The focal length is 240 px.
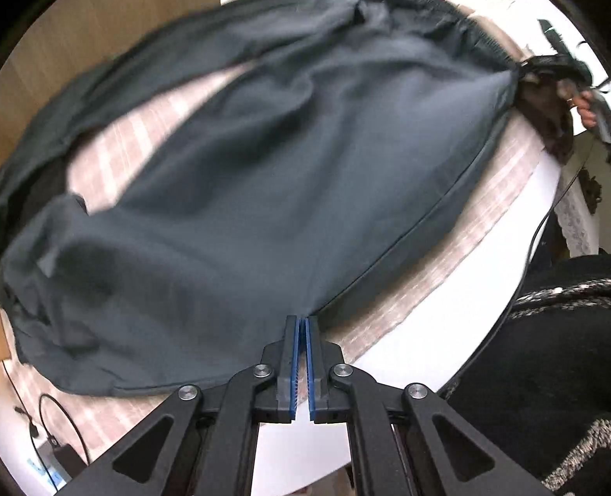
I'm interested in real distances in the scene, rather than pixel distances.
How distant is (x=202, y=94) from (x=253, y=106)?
0.220 feet

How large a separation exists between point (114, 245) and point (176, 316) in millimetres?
76

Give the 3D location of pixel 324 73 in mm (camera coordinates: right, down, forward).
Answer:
(18, -167, 183)

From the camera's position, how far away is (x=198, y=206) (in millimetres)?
159

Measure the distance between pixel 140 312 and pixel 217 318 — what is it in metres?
0.067

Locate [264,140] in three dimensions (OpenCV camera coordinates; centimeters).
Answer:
(-3.1, -8.1, 16.5)

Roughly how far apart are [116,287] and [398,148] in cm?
24.5

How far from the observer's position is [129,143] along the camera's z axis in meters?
0.176

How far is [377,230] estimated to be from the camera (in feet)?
0.482

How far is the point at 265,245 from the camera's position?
0.503 ft

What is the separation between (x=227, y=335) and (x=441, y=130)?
9.00 inches

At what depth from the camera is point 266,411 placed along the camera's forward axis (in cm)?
6.4

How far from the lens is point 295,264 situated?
14.9 cm

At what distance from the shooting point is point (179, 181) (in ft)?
0.515

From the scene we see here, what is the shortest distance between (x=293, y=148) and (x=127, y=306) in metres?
0.176

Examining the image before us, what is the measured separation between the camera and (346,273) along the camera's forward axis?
0.143m

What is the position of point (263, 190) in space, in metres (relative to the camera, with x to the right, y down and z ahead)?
(-0.029, -0.041, 0.162)

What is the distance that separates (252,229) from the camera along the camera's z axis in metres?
0.156
